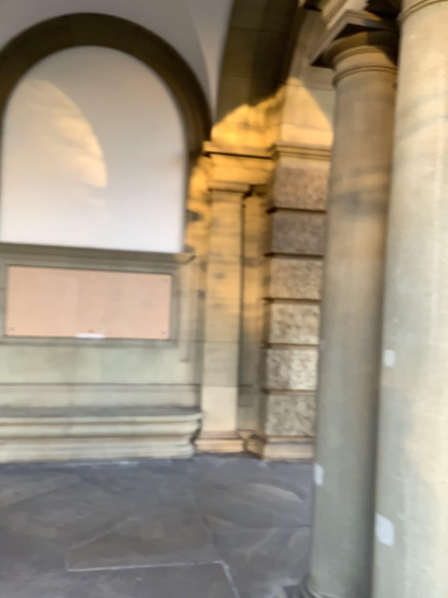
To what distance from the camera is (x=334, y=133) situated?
9.48ft

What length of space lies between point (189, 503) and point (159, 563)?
1033mm

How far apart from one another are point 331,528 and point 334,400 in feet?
2.09

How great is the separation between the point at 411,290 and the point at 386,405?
0.46 m

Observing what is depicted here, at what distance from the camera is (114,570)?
10.9ft

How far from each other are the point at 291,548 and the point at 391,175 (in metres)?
2.68

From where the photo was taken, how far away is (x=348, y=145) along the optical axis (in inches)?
109

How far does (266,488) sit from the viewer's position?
195 inches

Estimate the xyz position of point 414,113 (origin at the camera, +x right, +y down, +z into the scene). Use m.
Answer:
(0.75, -0.73, 2.12)

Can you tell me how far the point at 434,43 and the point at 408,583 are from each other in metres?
2.07

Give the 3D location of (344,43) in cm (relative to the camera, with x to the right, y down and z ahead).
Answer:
(63, -134, 281)

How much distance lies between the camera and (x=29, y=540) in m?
3.67

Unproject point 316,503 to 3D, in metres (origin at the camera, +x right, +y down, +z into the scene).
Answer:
(0.47, 1.05, 2.78)

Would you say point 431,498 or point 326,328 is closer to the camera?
point 431,498

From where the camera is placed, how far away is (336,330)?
9.01 feet

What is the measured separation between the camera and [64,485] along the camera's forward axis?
4.75m

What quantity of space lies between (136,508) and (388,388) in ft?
9.40

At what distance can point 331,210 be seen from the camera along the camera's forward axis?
2.82 m

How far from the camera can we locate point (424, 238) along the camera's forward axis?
6.74 ft
